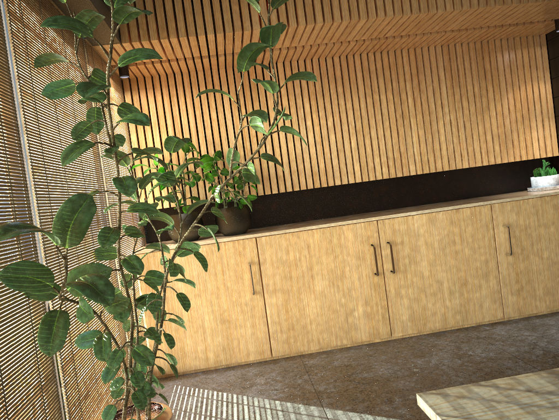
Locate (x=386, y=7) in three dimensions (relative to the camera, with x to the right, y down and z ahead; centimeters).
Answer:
(95, -179, 431)

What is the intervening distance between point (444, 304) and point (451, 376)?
3.92 feet

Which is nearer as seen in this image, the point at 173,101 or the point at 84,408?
the point at 84,408

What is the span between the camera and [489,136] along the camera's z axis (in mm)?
5624

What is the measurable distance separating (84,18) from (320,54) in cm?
315

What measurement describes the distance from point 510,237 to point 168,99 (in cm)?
385

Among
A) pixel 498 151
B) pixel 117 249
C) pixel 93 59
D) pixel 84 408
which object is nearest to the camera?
pixel 117 249

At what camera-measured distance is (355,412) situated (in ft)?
11.5

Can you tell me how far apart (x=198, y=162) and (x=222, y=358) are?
2222mm

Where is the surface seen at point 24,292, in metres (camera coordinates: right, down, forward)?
(-1.16, 0.38, 2.20)

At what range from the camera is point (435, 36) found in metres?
5.18

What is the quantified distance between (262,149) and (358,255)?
1.57 metres

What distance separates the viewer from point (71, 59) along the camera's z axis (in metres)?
3.45

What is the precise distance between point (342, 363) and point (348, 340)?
0.44m

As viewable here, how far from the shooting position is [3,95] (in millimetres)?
2259

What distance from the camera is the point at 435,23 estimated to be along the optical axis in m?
4.69

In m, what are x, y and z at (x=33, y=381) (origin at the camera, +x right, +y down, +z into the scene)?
(-1.10, 0.77, 2.17)

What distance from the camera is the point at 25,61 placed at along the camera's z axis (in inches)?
102

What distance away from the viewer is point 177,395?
4246 millimetres

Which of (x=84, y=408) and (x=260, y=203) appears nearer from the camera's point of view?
(x=84, y=408)

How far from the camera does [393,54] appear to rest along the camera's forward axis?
5485 millimetres

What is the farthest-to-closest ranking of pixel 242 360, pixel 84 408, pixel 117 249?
1. pixel 242 360
2. pixel 84 408
3. pixel 117 249

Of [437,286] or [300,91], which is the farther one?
[300,91]
